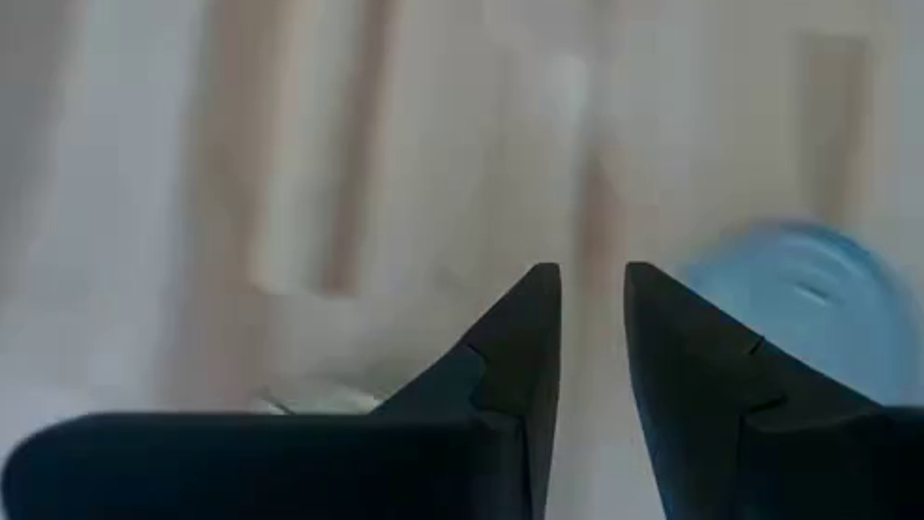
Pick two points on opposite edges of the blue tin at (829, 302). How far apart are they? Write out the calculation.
True size ~ 9.4 cm
Edge pixels: (727, 235), (922, 362)
Size in pixels = sqrt((922 - 727)**2 + (362 - 235)**2) = 233 px
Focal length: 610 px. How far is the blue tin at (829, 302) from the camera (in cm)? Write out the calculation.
Depth = focal length * true size / size in pixels = 610 * 9.4 / 233 = 24.6 cm
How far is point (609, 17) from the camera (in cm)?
26.9
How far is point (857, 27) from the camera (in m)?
0.268
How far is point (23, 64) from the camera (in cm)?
26.7
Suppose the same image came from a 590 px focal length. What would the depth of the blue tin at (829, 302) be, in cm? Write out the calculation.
Depth = focal length * true size / size in pixels = 590 * 9.4 / 233 = 23.8 cm
